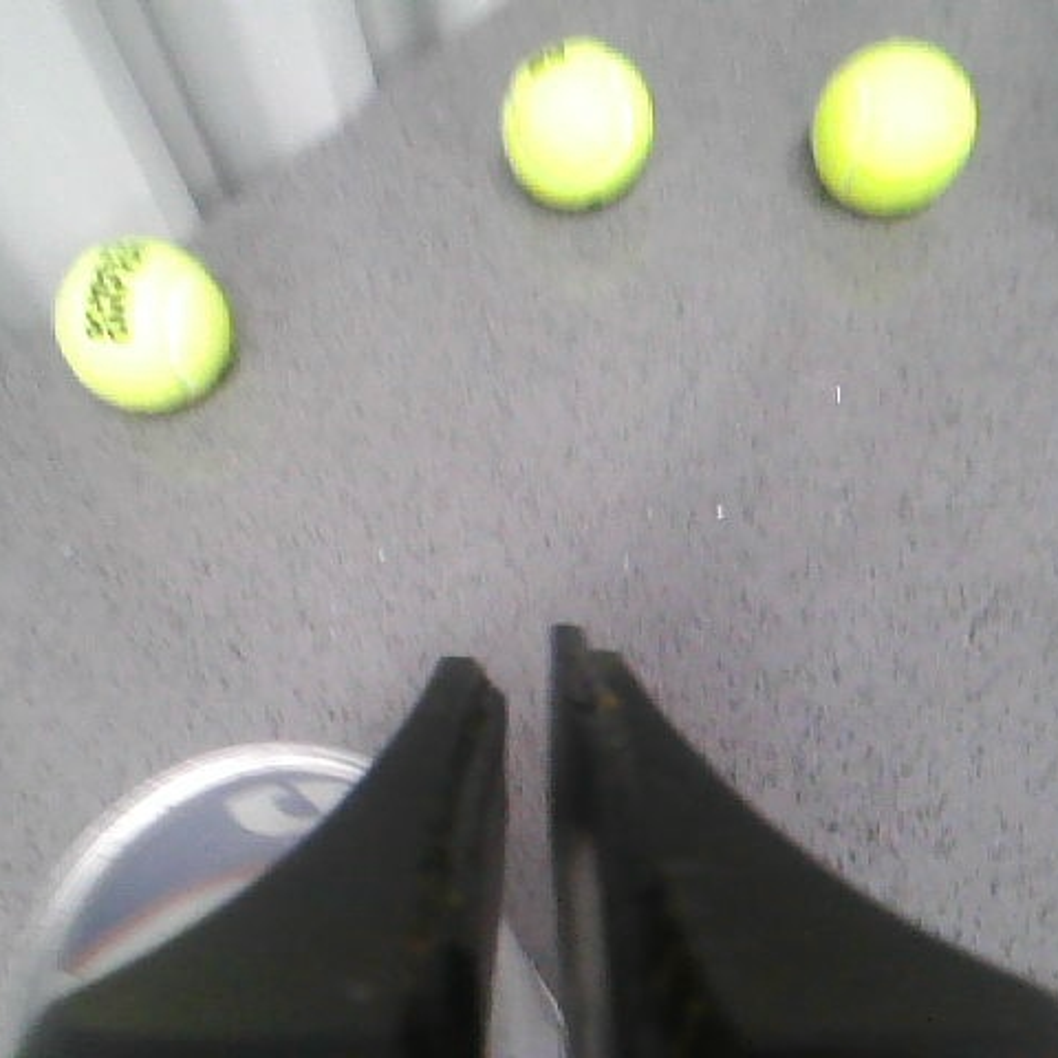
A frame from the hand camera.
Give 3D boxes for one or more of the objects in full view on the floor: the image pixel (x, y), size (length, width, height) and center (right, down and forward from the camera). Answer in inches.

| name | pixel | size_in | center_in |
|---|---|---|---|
| yellow tennis ball | [139, 322] | [2.7, 2.6, 2.5] | [-6.3, -3.1, 18.4] |
| yellow tennis ball | [895, 124] | [2.6, 2.0, 2.6] | [6.2, -6.6, 18.6] |
| yellow tennis ball | [578, 122] | [2.6, 2.2, 2.7] | [0.9, -6.9, 19.4] |

